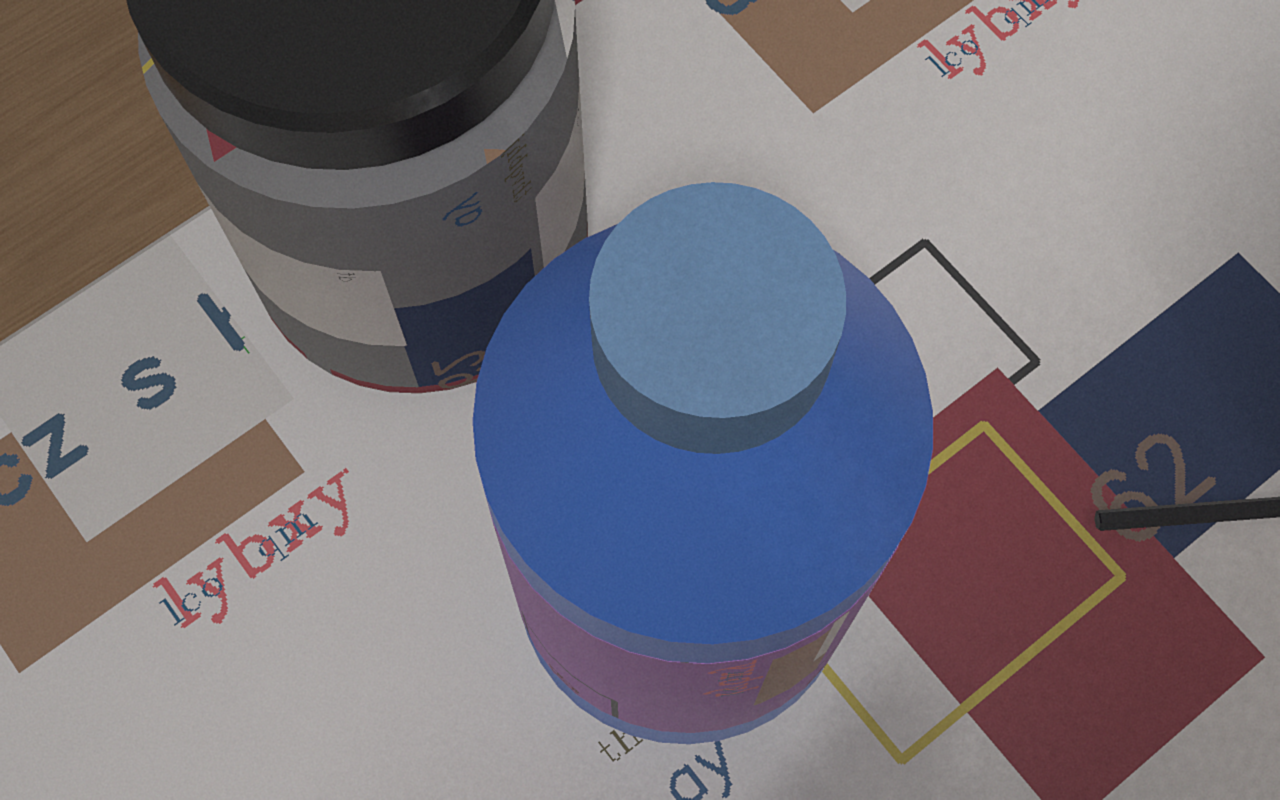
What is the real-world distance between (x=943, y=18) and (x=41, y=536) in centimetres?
22.2

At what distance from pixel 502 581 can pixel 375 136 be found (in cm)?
11.1

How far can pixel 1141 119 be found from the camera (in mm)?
348

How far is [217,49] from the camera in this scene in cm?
22.9

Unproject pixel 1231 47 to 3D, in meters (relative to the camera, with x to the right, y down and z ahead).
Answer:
(0.132, -0.079, 0.354)

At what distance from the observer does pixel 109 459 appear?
319 mm

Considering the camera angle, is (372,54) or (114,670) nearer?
(372,54)

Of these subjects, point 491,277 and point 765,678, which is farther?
point 491,277

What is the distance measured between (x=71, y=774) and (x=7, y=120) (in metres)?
0.886

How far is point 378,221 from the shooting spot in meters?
0.247

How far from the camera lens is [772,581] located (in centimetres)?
20.8

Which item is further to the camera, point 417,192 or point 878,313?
point 417,192

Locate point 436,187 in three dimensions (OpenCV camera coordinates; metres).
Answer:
(-0.031, -0.033, 0.243)

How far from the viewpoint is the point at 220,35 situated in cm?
23.0

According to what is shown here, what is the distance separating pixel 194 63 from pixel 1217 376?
212 mm

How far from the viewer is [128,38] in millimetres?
1104

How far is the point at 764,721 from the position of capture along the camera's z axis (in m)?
0.298
